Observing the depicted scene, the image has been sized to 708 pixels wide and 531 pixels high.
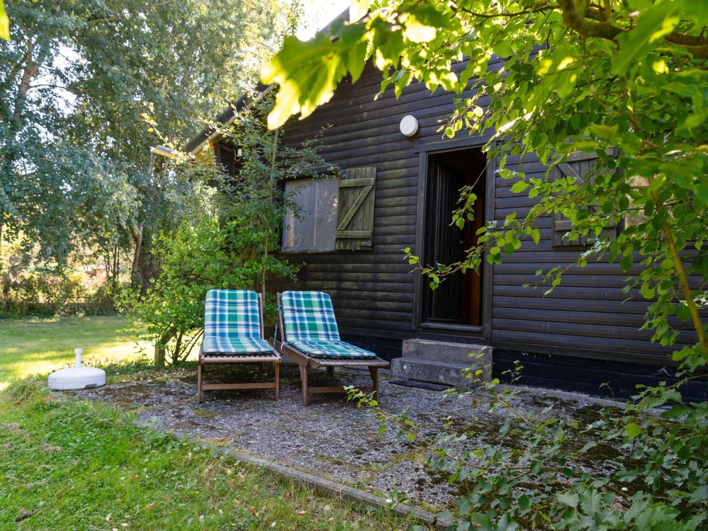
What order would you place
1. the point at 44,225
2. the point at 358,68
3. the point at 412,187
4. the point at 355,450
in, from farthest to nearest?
the point at 44,225 → the point at 412,187 → the point at 355,450 → the point at 358,68

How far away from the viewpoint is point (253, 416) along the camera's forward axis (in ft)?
11.9

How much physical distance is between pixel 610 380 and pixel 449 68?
3.99 m

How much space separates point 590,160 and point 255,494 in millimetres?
4358

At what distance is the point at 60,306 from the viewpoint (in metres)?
13.1

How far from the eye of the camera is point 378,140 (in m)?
6.29

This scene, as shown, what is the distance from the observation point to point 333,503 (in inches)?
86.4

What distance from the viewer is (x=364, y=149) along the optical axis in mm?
6406

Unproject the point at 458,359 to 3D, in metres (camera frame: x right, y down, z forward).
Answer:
(1.18, 1.06, 5.18)

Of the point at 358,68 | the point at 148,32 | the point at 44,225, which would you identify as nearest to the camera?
the point at 358,68

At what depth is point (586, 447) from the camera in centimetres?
151

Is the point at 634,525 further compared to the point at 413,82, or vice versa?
the point at 413,82

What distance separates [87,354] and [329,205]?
4.18 metres

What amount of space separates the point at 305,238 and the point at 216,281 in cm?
166

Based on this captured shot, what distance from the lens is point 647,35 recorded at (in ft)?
1.94

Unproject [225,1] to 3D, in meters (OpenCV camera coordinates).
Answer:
(-3.76, -7.71, 13.41)

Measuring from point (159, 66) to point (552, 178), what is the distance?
11.0 m

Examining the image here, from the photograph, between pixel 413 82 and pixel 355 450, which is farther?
pixel 413 82

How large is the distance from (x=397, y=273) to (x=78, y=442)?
4006mm

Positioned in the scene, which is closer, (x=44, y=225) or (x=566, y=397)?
(x=566, y=397)

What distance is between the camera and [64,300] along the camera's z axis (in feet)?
43.7

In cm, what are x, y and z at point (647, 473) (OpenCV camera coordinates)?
(100, 71, 156)

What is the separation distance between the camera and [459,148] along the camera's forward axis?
5570mm
